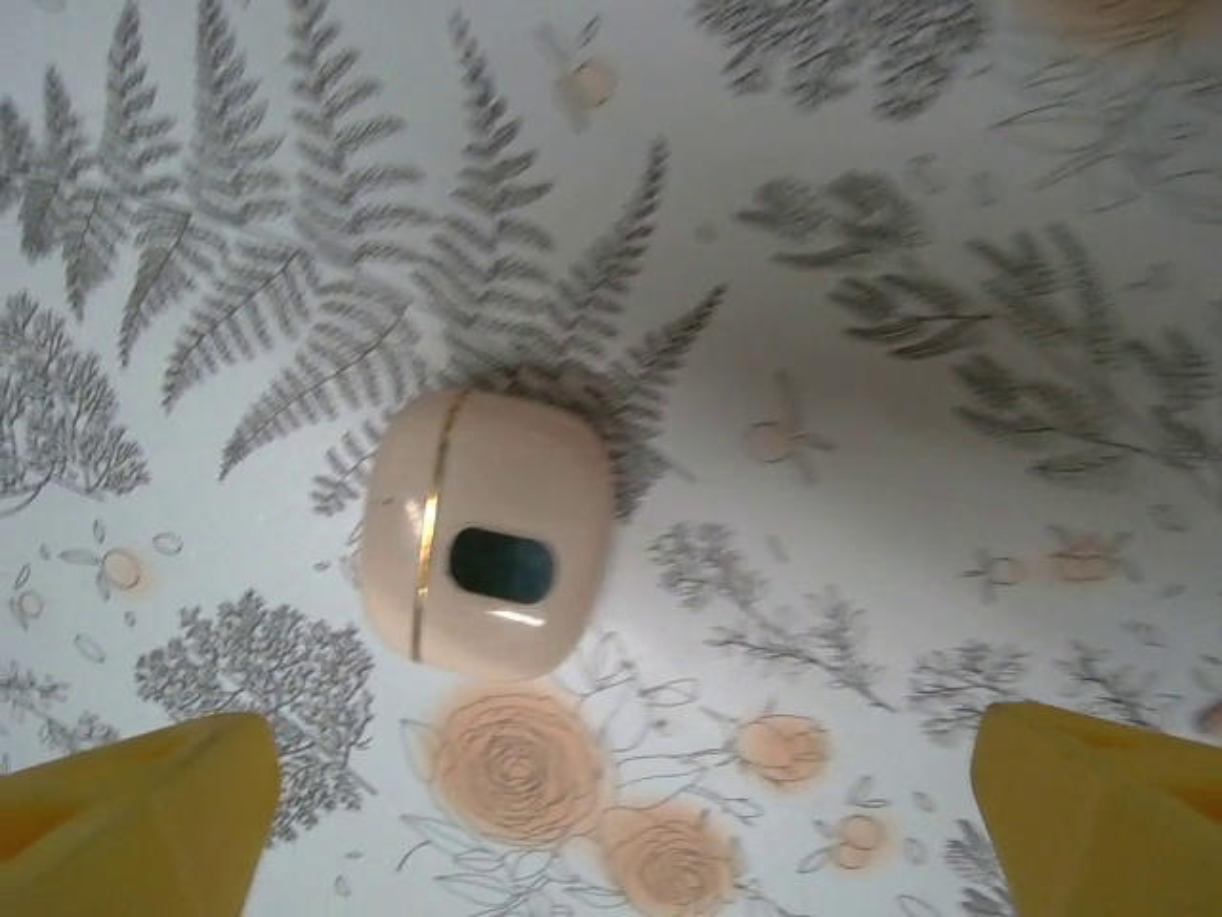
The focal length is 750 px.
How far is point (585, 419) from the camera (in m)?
0.147
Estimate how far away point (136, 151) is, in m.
0.145
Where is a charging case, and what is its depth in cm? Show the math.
Pixel: (489, 505)
Endpoints: (457, 671), (512, 398)
Size in the image = sqrt((512 - 457)^2 + (671 - 398)^2) = 278 px
Real size ≈ 5.1 cm
Distance from the camera = focal length * real size / size in the image = 750 * 5.1 / 278 = 13.8 cm
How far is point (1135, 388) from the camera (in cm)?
13.4
